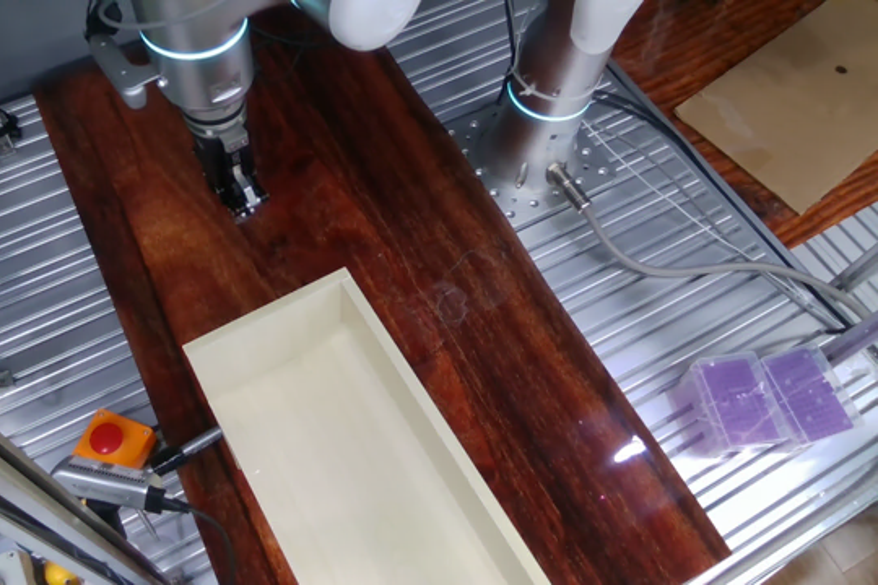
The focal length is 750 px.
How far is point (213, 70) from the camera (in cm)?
70.5
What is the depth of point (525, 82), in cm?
105.0
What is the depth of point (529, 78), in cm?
104.1
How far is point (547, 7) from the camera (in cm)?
95.2
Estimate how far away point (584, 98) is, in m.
1.056
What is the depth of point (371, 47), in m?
0.663
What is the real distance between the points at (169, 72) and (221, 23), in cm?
7.6
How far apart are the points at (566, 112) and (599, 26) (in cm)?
16.3
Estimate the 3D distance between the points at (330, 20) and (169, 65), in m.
0.168
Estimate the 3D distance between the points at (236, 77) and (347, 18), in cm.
15.5
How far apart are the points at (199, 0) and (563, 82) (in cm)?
56.2
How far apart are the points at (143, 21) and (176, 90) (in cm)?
7.7
